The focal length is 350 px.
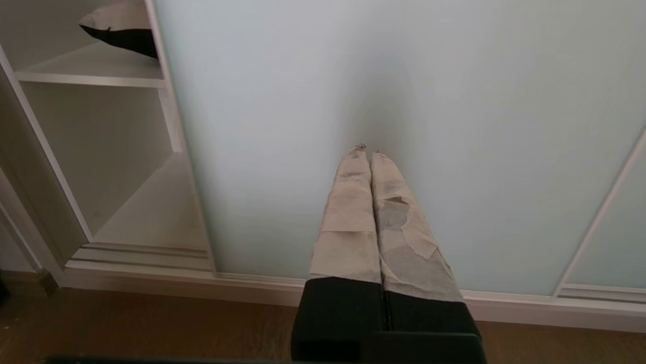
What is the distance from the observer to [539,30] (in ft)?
1.571

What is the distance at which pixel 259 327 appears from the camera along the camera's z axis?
78.4cm

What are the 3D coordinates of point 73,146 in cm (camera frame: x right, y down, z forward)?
(-59.0, -8.5, 84.6)

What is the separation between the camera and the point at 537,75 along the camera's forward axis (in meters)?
0.510

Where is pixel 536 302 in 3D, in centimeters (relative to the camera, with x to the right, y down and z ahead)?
(45.9, 25.8, 73.1)

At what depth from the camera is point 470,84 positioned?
20.92 inches

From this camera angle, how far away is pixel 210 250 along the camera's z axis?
799mm

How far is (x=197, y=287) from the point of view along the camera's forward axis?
0.839 metres

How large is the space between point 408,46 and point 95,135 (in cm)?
81.4

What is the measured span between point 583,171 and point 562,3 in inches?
11.11

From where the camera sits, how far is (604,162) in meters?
0.566

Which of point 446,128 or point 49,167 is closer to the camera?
point 446,128

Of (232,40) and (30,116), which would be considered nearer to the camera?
(232,40)

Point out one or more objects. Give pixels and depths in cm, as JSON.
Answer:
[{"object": "white shelf", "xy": [93, 75], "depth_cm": 70.4}]

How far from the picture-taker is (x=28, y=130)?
2.484 ft

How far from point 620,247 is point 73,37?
4.078ft

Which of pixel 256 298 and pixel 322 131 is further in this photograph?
pixel 256 298

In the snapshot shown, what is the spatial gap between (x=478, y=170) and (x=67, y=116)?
0.898 metres
